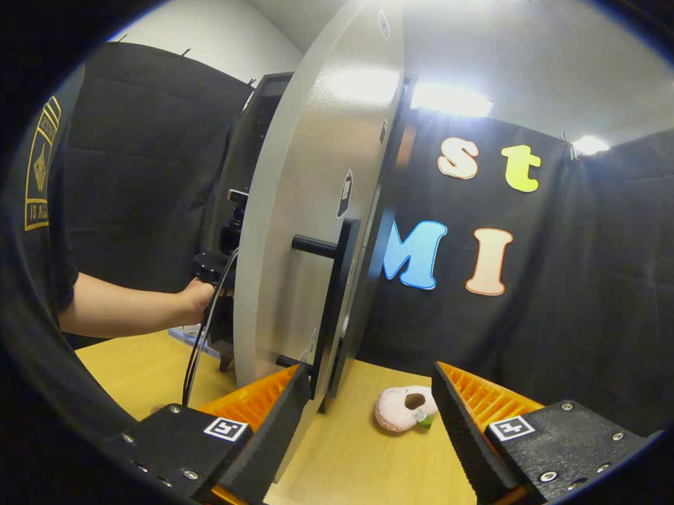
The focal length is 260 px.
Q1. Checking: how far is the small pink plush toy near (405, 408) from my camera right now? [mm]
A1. 501

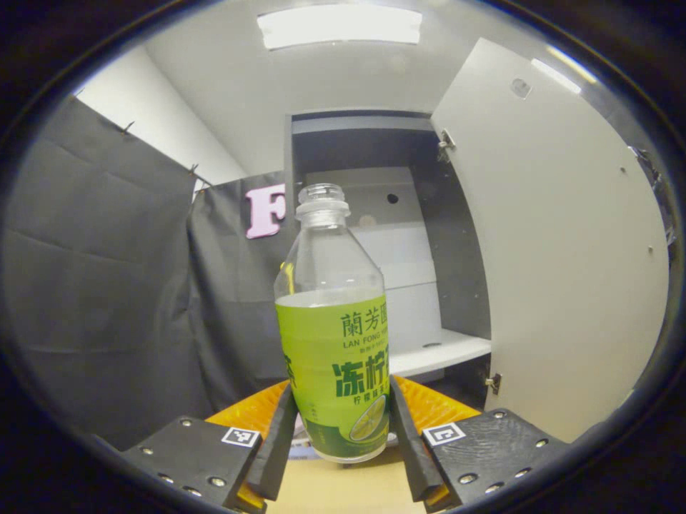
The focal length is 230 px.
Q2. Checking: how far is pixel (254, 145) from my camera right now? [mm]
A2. 2191

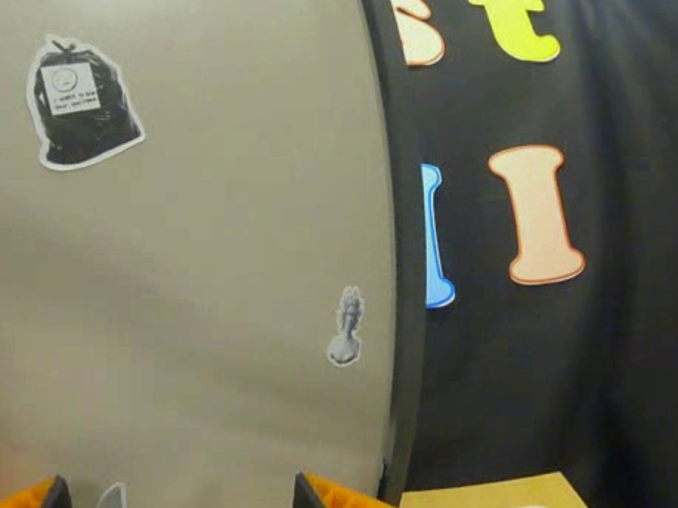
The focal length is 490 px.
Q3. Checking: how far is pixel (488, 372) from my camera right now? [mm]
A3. 895

